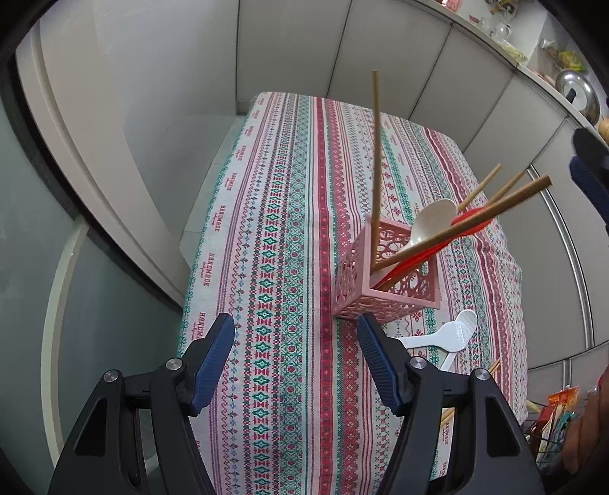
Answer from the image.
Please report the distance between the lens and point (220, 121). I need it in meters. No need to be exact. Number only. 0.75
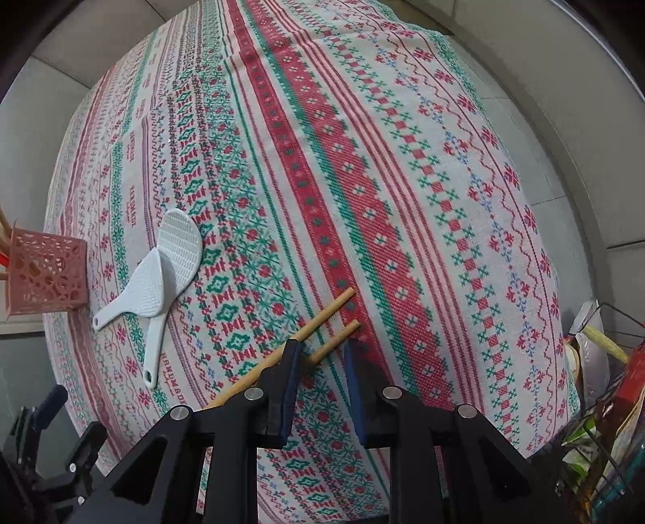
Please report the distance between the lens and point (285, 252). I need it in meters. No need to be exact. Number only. 0.13
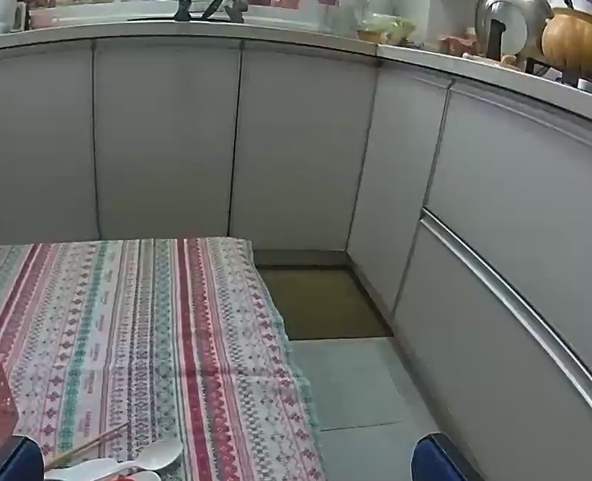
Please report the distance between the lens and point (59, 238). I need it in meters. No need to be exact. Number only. 1.25
